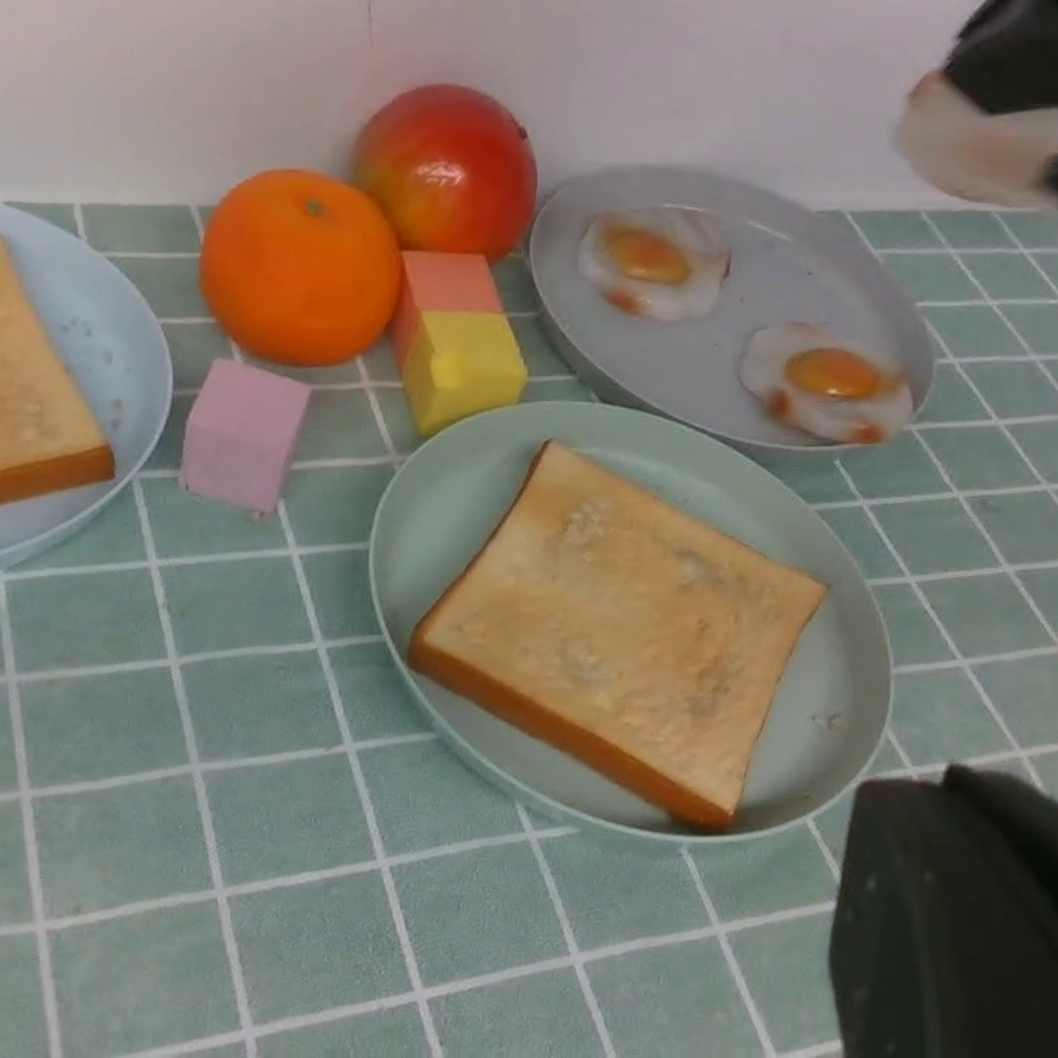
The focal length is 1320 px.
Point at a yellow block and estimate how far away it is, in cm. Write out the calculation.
Position in the image: (465, 372)
Opposite edges: (404, 380), (516, 343)
Apparent size = √((516 - 404)² + (380 - 343)²) = 118 px
Actual size ≈ 4.5 cm
Distance from the camera = focal length · actual size / apparent size = 1320 · 4.5 / 118 = 50.3 cm
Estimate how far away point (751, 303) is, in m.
0.61
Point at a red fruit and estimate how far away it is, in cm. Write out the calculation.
Position in the image: (445, 171)
Opposite edges: (351, 158), (537, 178)
Apparent size = √((537 - 351)² + (178 - 158)²) = 187 px
Actual size ≈ 7.6 cm
Distance from the camera = focal length · actual size / apparent size = 1320 · 7.6 / 187 = 53.6 cm
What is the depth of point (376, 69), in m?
0.55
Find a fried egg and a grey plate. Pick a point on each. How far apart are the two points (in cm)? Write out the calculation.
Fried egg: at (823, 379), depth ≈ 56.9 cm
Grey plate: at (451, 490), depth ≈ 48.3 cm
Difference across the image ≈ 16.9 cm
Depth difference = 56.9 - 48.3 = 8.6 cm
Total distance = √(difference across the image² + depth difference²) = √(16.9² + 8.6²) = 19.0 cm
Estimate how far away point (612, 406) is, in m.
0.51
